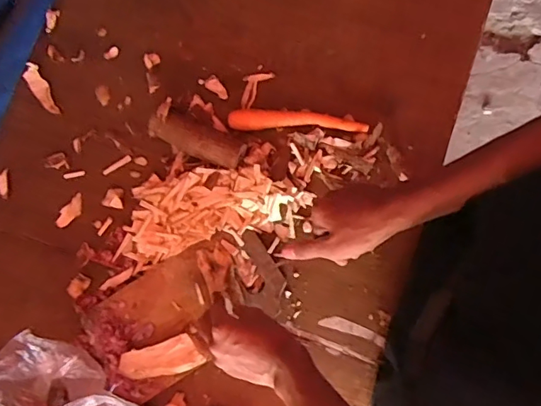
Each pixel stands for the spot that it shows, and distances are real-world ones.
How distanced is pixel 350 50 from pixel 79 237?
460 millimetres

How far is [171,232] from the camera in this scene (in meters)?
0.65

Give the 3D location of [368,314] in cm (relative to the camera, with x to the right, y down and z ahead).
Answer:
(12.5, 14.1, 63.8)

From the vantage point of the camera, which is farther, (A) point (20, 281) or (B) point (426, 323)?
(A) point (20, 281)

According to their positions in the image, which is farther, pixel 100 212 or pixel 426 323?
pixel 100 212

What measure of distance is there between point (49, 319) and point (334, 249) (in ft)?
1.30

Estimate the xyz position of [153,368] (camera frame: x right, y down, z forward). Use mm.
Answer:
(-141, 199, 605)

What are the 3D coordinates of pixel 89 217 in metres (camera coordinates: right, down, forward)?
(-0.248, 0.020, 0.687)

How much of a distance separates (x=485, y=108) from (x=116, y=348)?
1.23m

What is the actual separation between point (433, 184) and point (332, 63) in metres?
0.33

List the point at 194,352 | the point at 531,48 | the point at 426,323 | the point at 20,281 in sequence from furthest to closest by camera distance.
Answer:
the point at 531,48
the point at 20,281
the point at 194,352
the point at 426,323

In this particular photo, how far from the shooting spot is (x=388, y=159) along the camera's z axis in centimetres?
66.5

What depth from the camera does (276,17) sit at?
0.73 m

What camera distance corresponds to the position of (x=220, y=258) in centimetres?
64.5

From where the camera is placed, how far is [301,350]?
516mm

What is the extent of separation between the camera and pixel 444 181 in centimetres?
43.5

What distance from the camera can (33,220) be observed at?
27.38 inches

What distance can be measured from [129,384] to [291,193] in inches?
12.24

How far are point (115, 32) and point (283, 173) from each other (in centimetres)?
32.8

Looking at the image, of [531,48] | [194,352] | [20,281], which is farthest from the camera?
[531,48]

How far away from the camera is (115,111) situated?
71.4cm

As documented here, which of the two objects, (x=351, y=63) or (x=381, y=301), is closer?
(x=381, y=301)

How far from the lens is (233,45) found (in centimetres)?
71.7
